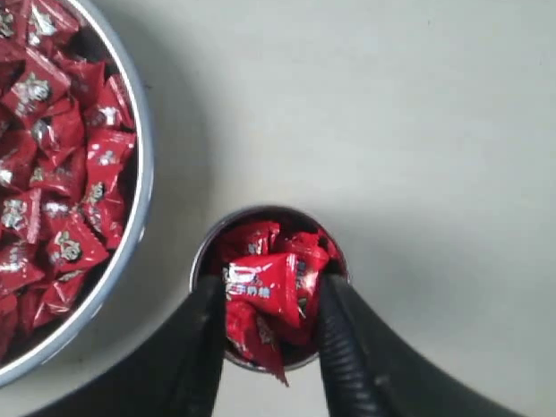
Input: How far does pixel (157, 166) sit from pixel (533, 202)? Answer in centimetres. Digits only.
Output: 22.4
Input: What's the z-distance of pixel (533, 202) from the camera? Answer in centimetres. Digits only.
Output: 26.7
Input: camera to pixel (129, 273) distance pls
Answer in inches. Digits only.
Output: 10.0
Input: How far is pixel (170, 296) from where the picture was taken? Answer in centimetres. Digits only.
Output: 25.4
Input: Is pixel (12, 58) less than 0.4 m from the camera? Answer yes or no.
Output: Yes
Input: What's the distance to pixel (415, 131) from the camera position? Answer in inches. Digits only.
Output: 10.4
